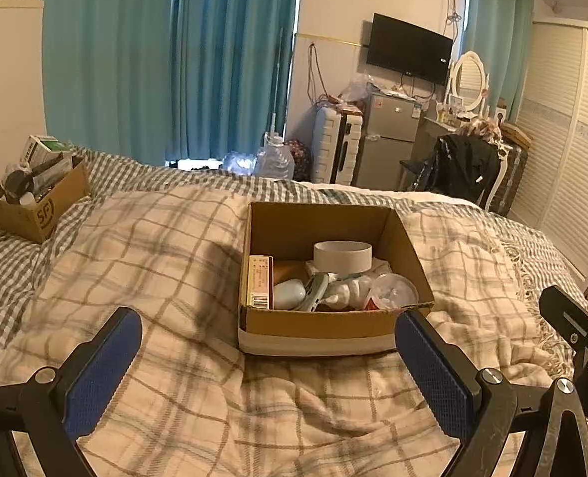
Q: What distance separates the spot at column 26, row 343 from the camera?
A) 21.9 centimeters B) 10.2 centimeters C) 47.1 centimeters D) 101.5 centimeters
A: A
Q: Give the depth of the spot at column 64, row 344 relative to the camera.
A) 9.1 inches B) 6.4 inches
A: A
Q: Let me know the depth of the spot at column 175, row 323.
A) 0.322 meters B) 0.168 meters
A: A
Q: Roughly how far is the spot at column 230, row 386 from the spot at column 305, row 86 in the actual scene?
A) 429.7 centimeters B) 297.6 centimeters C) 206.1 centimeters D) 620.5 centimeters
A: C
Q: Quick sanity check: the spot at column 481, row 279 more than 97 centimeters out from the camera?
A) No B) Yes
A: A
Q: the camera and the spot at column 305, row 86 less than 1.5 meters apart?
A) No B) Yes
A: A
